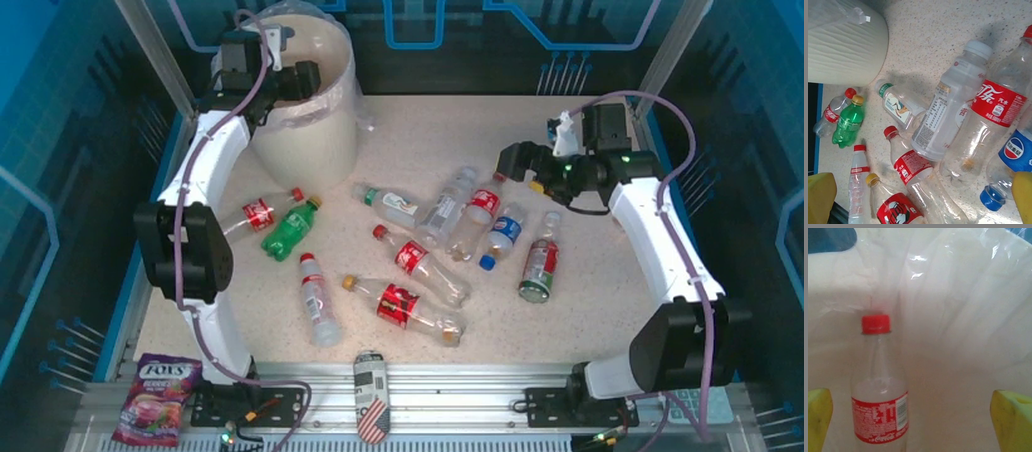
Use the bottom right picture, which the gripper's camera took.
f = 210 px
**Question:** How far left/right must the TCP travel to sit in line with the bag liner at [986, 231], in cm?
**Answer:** Right: 4.9 centimeters

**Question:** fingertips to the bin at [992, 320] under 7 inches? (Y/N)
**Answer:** Y

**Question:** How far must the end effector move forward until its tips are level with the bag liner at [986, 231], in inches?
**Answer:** 3.2 inches

